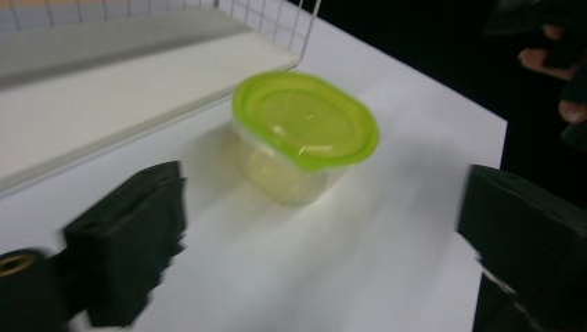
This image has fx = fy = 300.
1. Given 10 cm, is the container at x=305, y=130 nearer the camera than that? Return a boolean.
False
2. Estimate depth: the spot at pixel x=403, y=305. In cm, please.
Approx. 19.7 cm.
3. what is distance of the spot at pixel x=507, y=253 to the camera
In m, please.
Approx. 0.071 m.
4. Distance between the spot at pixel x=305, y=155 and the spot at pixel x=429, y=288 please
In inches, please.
Approx. 5.3 in.
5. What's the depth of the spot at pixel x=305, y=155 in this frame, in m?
Approx. 0.180 m.
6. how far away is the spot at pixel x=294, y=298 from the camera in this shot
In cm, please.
Approx. 18.1 cm.
